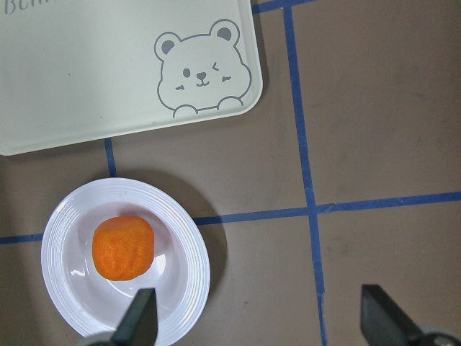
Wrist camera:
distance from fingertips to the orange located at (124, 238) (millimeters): 255
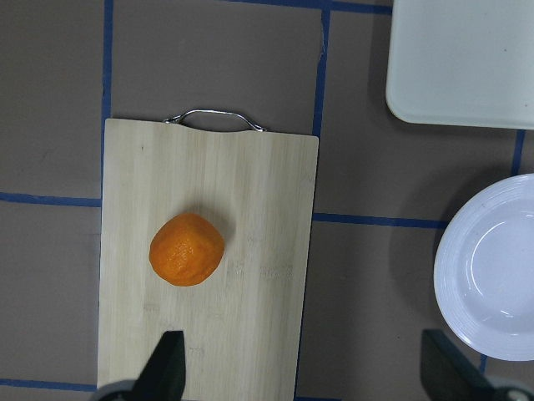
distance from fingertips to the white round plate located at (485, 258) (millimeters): 397
